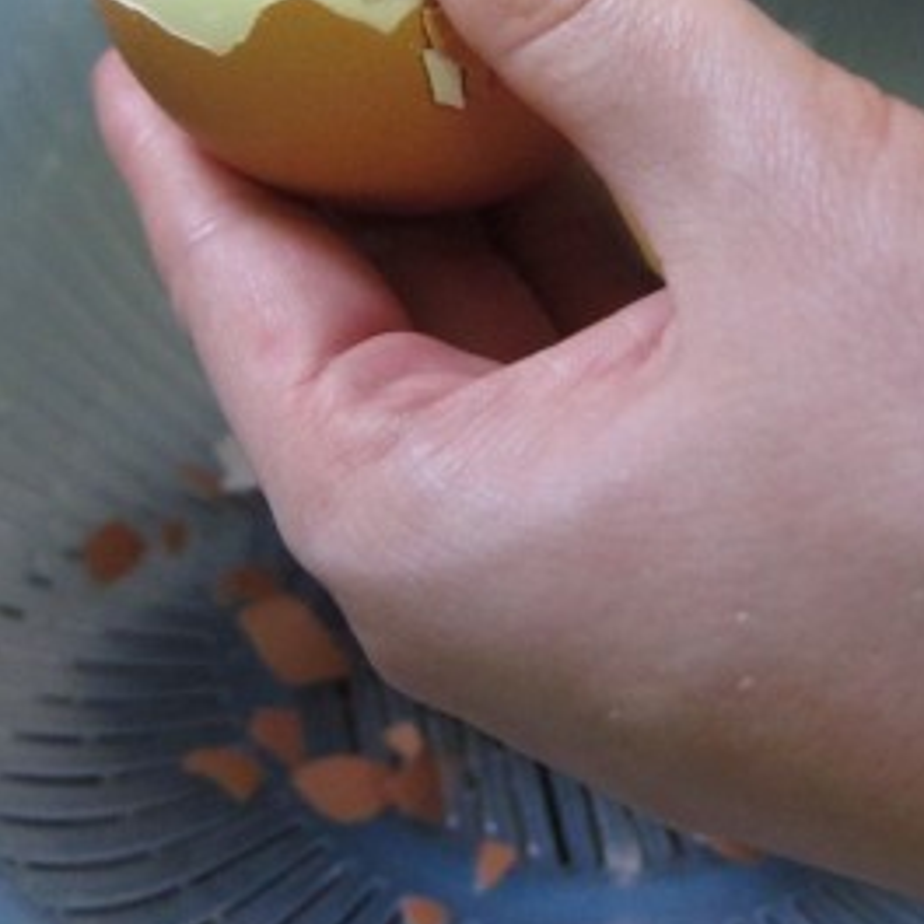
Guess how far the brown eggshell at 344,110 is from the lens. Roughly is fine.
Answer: 0.27 meters.
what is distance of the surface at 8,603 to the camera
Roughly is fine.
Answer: 0.32 meters.
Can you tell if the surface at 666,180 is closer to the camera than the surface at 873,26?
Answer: Yes.
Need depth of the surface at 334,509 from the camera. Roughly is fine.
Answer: 0.25 meters.
